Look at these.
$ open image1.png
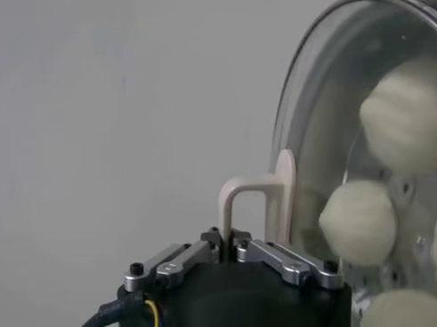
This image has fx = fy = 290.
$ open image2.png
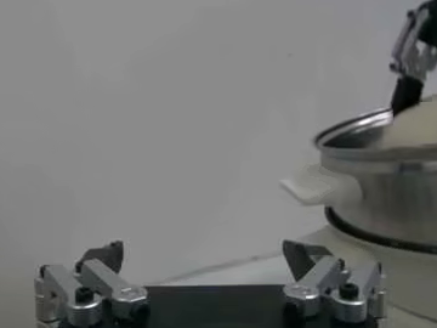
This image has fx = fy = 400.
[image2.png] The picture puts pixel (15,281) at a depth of 700 mm.
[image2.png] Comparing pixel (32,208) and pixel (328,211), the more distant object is pixel (32,208).
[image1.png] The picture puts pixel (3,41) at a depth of 477 mm.
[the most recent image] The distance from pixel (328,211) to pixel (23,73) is 536 mm.
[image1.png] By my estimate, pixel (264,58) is 500 mm from the camera.
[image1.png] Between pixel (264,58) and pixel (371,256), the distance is 362 mm.
